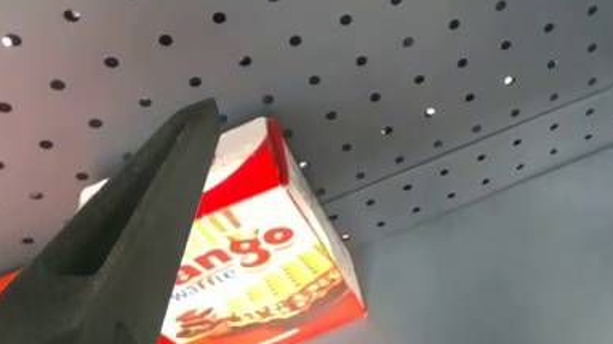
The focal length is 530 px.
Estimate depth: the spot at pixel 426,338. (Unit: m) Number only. 0.301
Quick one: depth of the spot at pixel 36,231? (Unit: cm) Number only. 28.9
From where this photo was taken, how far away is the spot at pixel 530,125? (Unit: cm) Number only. 30.5
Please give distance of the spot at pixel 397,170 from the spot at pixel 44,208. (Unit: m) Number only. 0.185
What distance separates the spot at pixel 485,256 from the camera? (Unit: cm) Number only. 31.9
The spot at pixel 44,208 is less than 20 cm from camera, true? No
